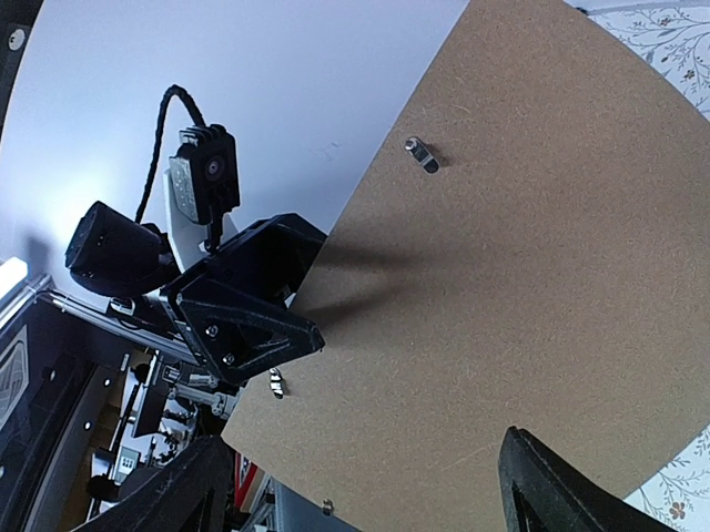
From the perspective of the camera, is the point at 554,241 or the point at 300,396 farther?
the point at 300,396

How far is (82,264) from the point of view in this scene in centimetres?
21.4

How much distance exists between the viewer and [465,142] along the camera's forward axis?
18.0cm

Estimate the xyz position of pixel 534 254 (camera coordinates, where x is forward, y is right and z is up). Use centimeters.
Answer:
(18.5, 9.3, 0.5)

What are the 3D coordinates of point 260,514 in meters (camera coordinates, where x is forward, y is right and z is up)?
(0.819, -0.255, -0.659)

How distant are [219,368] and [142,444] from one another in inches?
149.07

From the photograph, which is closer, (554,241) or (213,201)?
(554,241)

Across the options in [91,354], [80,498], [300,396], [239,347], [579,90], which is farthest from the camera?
[80,498]

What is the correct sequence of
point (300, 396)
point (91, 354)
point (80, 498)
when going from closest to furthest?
point (300, 396) → point (91, 354) → point (80, 498)

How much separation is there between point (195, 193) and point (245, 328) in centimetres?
8.2

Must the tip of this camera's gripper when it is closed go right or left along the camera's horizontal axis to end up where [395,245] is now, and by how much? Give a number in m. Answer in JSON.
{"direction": "right", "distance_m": 0.019}

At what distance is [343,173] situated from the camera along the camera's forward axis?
2.465ft

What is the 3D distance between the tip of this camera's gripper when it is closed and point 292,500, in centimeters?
81.4

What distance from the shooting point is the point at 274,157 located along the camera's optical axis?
71.3cm

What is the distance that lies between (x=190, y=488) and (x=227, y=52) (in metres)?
0.729

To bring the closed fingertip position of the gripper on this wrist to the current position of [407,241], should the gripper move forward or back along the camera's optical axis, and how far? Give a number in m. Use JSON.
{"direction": "forward", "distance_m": 0.110}

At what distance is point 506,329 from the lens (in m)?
0.199

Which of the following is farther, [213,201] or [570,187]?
[213,201]

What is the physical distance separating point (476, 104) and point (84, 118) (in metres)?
0.775

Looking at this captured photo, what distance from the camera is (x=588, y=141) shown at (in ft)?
0.525

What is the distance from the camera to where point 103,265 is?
22.5 centimetres

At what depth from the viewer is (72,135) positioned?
59.9cm

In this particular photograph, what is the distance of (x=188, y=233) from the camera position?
217 mm

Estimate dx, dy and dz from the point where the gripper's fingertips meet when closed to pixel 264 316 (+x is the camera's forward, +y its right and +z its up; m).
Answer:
(0.086, -0.046, 0.027)

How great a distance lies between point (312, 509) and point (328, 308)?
61.8cm

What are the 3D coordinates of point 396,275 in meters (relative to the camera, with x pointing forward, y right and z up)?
(0.210, 0.022, -0.007)

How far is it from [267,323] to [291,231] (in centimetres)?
8.0
